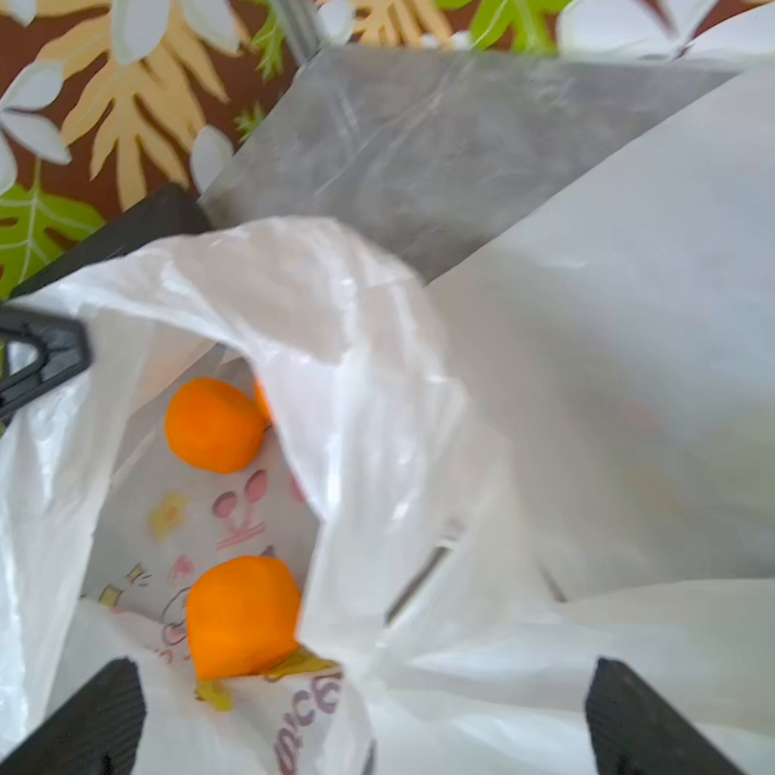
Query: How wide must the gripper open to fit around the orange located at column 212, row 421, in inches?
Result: Best guess: 2.8 in.
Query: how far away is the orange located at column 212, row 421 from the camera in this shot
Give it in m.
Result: 0.375 m or so.
